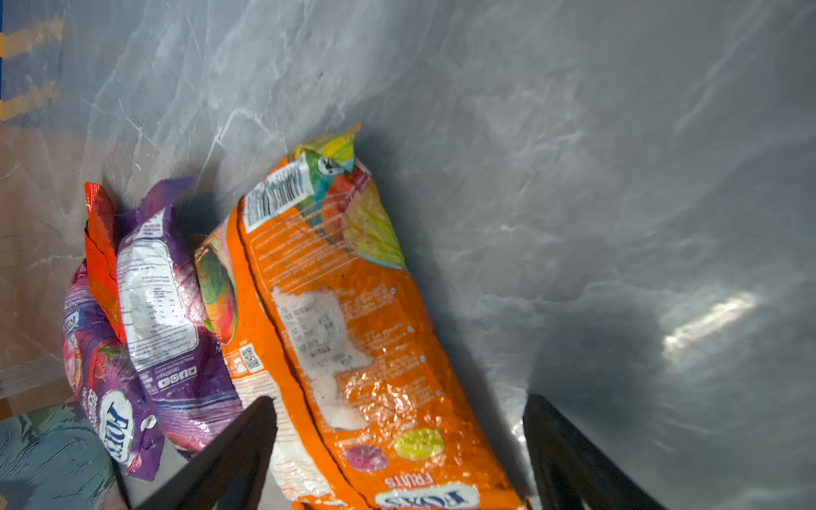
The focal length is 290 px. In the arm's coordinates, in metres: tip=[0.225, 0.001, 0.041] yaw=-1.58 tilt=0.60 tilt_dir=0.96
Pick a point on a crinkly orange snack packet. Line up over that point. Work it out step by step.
Crinkly orange snack packet: pixel (353, 330)
Going straight down, the gripper lands at: (402, 400)
Error right in the picture: about -0.017 m
Error up in the picture: about 0.022 m
Picture right, in the arm's axes = (cos(yaw), sin(yaw)) = (cos(-1.58), sin(-1.58)) = (-0.009, -1.000)
Picture up, in the arm's axes = (-sin(yaw), cos(yaw)) = (1.000, -0.009)
Move = error right * picture right + error up * picture up = -0.017 * (-0.009, -1.000) + 0.022 * (1.000, -0.009) = (0.022, 0.017) m
New position = tip + move = (0.225, 0.001) + (0.022, 0.017) = (0.247, 0.018) m
Length of the move = sqrt(0.022^2 + 0.017^2) = 0.028 m
Lined up before moving (within 0.02 m)? 0.028 >= 0.02, so no
